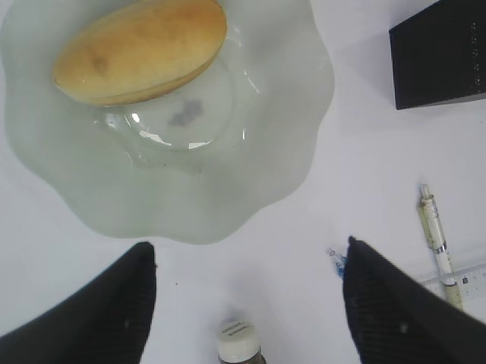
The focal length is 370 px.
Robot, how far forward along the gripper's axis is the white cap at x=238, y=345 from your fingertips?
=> 11.1cm
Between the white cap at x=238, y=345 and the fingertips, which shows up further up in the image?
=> the fingertips
